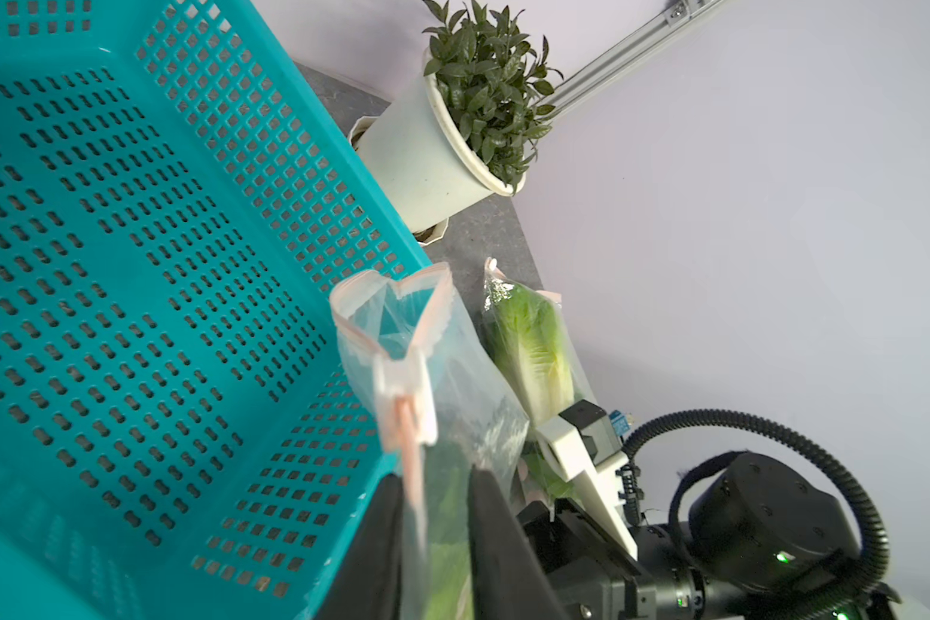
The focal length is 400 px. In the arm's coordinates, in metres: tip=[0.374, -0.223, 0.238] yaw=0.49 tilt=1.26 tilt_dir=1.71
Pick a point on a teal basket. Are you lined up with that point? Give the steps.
Teal basket: at (37, 225)
Going straight down, the gripper lands at: (428, 495)
Offset right in the picture ≈ -0.107 m
Offset up in the picture ≈ 0.141 m
Picture right, in the arm's axes = (cos(yaw), sin(yaw)) = (cos(0.49), sin(0.49)) = (0.882, 0.471)
Picture up, in the arm's axes = (-sin(yaw), cos(yaw)) = (-0.471, 0.882)
Move = offset right × picture right + offset up × picture up = -0.107 × (0.882, 0.471) + 0.141 × (-0.471, 0.882) = (-0.161, 0.074) m
Target = tip + move = (0.374, -0.223) + (-0.161, 0.074) = (0.213, -0.149) m
Length of the move = √((-0.161)² + 0.074²) = 0.177 m
Lined up (within 0.02 m)? 0.177 ≥ 0.02, so no
